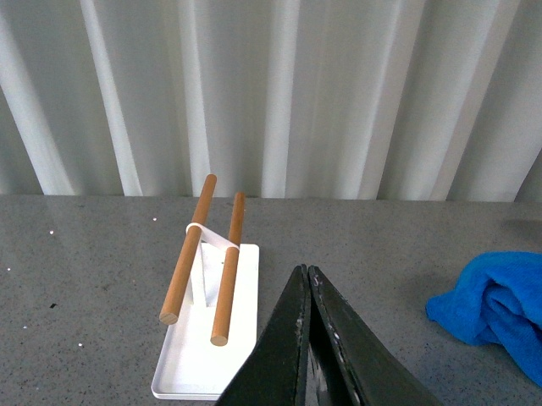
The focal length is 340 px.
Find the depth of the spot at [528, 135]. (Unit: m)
0.65 metres.
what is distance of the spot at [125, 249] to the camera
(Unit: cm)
54 centimetres.
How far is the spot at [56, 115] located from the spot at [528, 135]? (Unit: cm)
89 centimetres.
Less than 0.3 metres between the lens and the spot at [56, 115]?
No.
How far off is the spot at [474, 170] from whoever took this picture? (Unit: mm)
723 millimetres.
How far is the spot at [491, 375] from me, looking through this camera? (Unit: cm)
38 centimetres.
